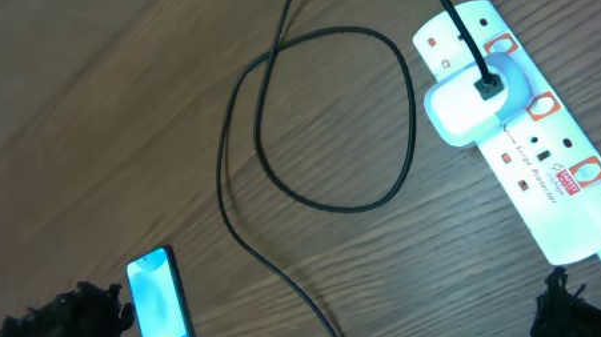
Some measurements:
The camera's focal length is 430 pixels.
Determine whether the surface at 384,204 is positioned at a distance of less than 670 mm from the camera.

yes

Estimate depth: the surface at 31,81. Tell me briefly.

611 mm.

Estimate the distance between the camera and the surface at 597,79. Answer in a sentence.

I'd say 295 mm.

When you look at this picture and think about how far things are from the camera, which would you say is nearer, the surface at 304,15 or the surface at 169,161? Answer in a sentence.

The surface at 304,15 is the nearer one.

Estimate how far from the lens the surface at 244,125 is. Tell me briefly.

About 464 mm.

What is the depth value of the surface at 317,257? Tell me briefly.

Close to 411 mm.

